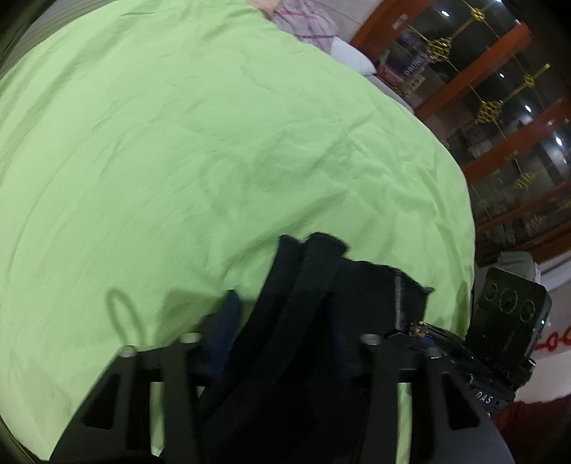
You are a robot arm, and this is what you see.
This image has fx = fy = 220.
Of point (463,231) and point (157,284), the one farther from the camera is point (463,231).
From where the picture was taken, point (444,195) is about 8.8 inches away.
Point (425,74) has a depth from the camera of 47.4 inches.
